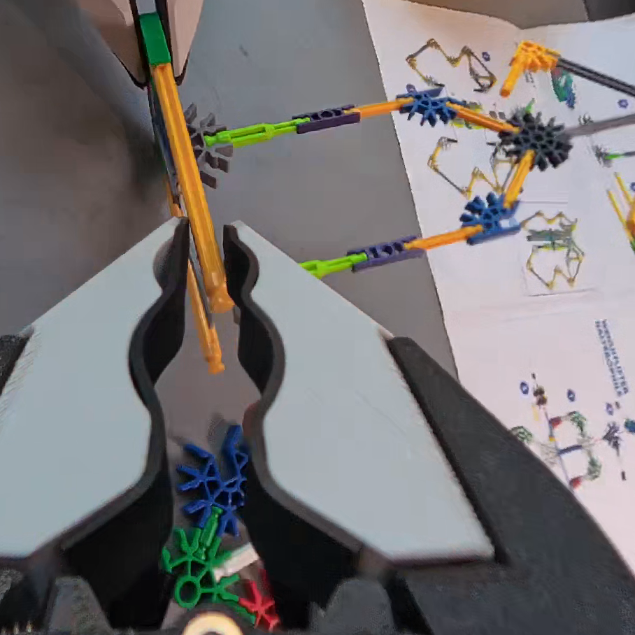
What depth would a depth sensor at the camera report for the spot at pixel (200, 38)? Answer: 0.241 meters
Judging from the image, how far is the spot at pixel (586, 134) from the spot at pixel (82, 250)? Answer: 0.344 meters
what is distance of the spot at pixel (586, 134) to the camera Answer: 0.402 meters
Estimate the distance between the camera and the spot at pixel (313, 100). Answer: 0.275 meters
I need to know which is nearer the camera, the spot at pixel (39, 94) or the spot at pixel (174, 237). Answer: The spot at pixel (174, 237)
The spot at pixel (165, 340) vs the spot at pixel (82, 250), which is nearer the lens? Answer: The spot at pixel (165, 340)
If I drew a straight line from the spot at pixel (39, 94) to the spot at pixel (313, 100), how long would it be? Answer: 0.133 meters
